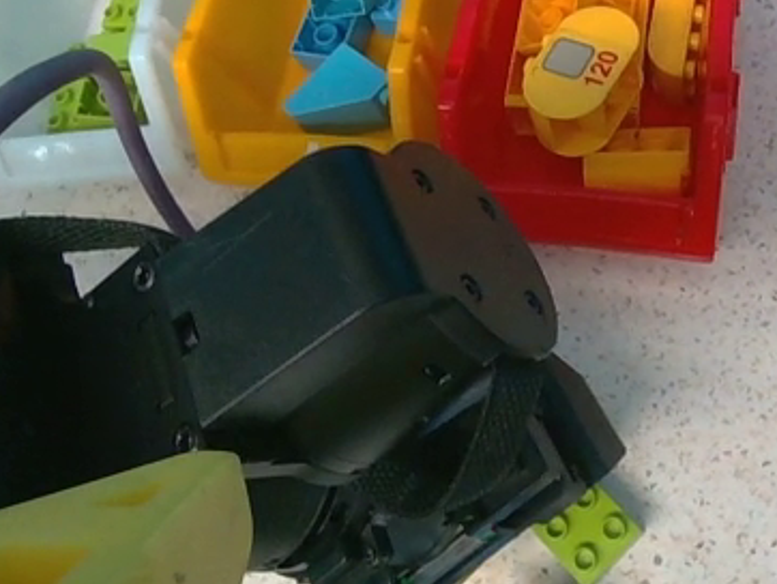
For alignment with the orange-yellow bin at (241, 76), would you move the gripper left or right?
=> left
How much left-right adjustment before the fingers are lined up with the red bin at (576, 205)? (Unit: millimeters)
=> right 25 mm
Report the distance the orange-yellow bin at (241, 76) lies ahead of the fingertips along the gripper's heading. (Unit: millimeters)
=> 352 mm
